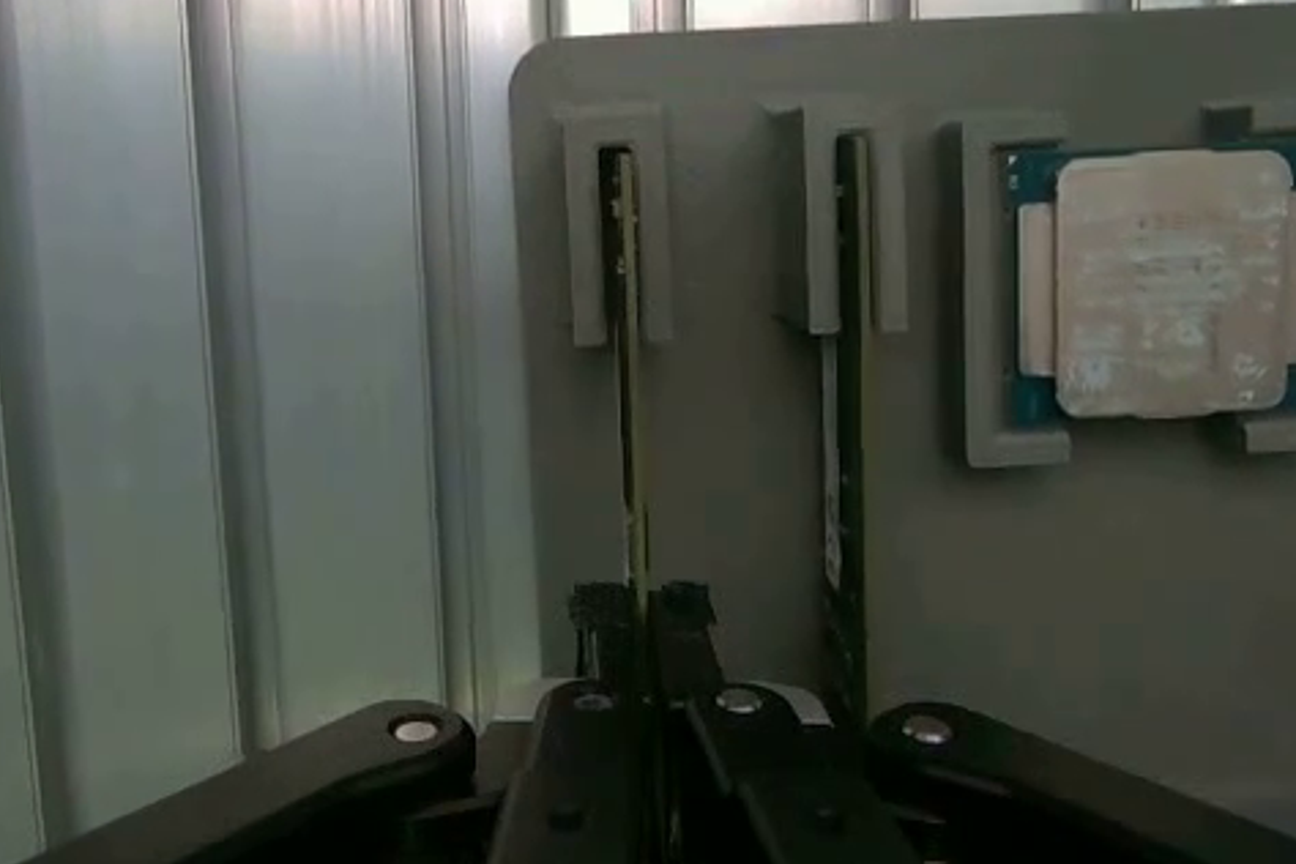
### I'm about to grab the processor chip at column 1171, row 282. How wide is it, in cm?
Looks like 3.8 centimeters.

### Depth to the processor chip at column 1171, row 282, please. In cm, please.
Estimated at 17.3 centimeters.

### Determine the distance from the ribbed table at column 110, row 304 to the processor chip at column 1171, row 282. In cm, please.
Close to 18.2 centimeters.

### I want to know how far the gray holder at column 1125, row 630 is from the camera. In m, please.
It's 0.192 meters away.

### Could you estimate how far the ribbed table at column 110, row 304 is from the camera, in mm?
195 millimeters.

